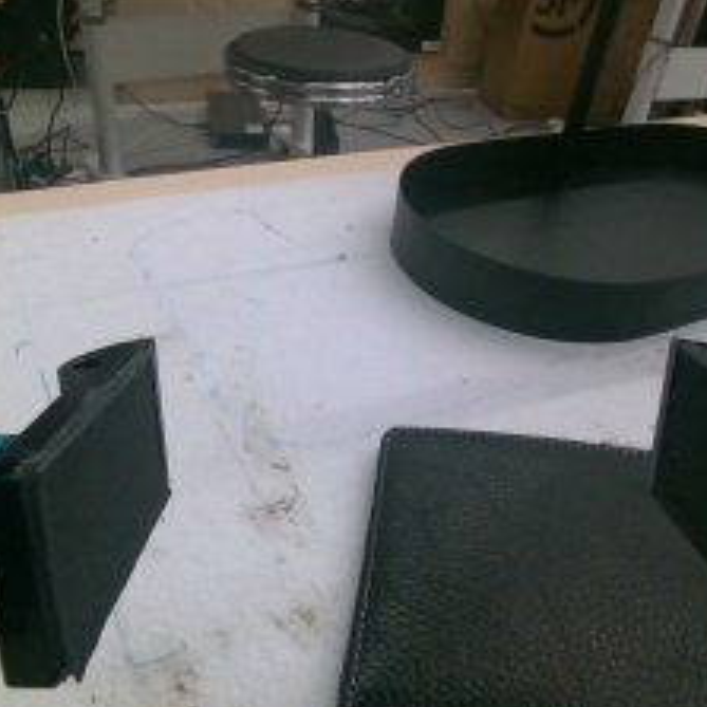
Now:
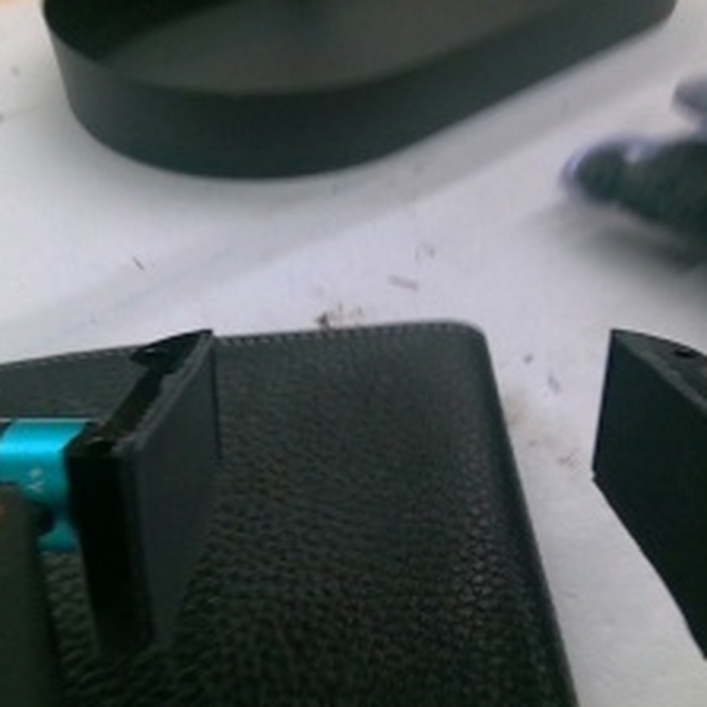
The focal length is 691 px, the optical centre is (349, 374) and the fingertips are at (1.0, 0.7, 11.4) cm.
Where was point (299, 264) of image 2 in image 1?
[582, 402]
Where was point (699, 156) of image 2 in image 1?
out of view
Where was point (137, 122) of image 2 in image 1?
[452, 276]
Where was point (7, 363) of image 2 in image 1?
[405, 426]
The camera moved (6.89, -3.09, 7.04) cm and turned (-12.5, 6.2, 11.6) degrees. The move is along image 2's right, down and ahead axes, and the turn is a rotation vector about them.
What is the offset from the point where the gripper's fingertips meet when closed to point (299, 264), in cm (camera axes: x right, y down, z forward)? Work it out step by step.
Match in image 1: (582, 402)
Lens distortion: small
Without the rotation = (582, 402) rotated by (12.5, -6.2, -11.6) degrees = (491, 212)
Disparity in x = 491 − 299 = 192 px
Pixels from centre = 491 − 349 = 142 px
Depth = (focal length × move right − pixels from centre × move ahead) ÷ disparity = (691 × 6.89 − 142 × 7.04) ÷ 192 = (4760.99 − 999.68) ÷ 192 = 3761.31 ÷ 192 = 19.6 cm
Right of the camera = (x − centre x) × depth ÷ focal length = (299 − 349) × 19.6 ÷ 691 = -1.4 cm
Down from the camera = (y − centre y) × depth ÷ focal length = (264 − 374) × 19.6 ÷ 691 = -3.1 cm
From the fingertips = (right, down, depth) − fingertips = (-1.4, -3.1, 19.6) − (1.0, 0.7, 11.4) = (-2.4, -3.8, 8.2) cm
Would closing now pinch that exact spot? no
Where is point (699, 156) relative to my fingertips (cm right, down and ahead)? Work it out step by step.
Match in image 1: out of view, so can't triangulate
Depth by eye ≈ 18.0 cm
Right of the camera = (x − centre x) × depth ÷ focal length = (699 − 349) × 18.0 ÷ 691 = 9.1 cm
Down from the camera = (y − centre y) × depth ÷ focal length = (156 − 374) × 18.0 ÷ 691 = -5.7 cm
From the fingertips = (right, down, depth) − fingertips = (9.1, -5.7, 18.0) − (1.0, 0.7, 11.4) = (8.1, -6.4, 6.6) cm
Would closing now pinch that exact spot? no
